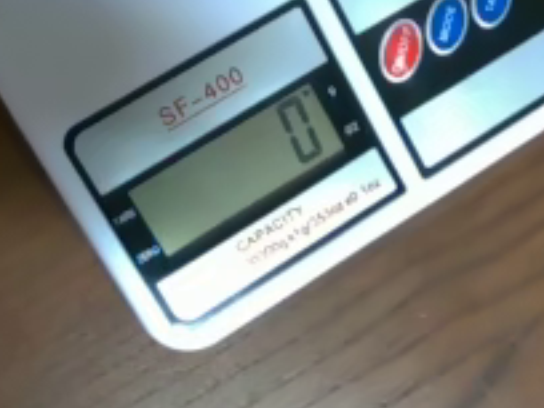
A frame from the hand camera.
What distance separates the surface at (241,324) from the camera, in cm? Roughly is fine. 21 cm
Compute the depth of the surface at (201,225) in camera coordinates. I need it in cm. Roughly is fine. 21 cm
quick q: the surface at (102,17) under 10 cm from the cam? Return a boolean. False
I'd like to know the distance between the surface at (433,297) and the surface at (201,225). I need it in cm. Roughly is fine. 7 cm
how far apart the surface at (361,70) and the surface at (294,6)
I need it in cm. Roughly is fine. 2 cm
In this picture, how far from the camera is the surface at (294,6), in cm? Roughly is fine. 21 cm
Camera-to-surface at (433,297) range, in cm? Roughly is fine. 24 cm
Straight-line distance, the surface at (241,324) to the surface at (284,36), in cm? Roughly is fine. 7 cm
